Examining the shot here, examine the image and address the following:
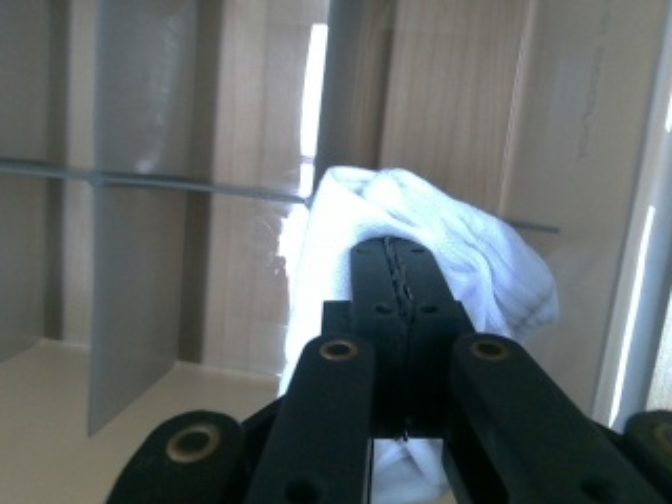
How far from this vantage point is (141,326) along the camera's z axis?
14.9 cm

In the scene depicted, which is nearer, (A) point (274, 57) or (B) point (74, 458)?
(B) point (74, 458)

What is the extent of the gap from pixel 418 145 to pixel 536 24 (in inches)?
2.00

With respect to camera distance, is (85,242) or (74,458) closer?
(74,458)

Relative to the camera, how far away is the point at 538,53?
14.1cm

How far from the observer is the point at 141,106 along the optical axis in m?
0.133

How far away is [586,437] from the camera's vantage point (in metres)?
0.053

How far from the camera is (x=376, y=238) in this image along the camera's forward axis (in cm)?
10.6

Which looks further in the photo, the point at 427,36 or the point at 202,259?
the point at 202,259

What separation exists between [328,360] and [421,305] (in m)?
0.021

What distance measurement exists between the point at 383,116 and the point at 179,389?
0.388ft

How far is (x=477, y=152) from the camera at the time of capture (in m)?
0.149

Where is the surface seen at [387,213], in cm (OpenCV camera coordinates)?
(1.2, -0.9, 10.3)

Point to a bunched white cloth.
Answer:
(442, 246)

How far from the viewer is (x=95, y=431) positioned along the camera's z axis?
0.132 meters

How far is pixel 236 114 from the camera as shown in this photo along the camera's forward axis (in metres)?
0.160

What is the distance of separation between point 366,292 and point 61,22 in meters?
0.160

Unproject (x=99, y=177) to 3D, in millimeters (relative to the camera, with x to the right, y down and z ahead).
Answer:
(-61, -19, 118)
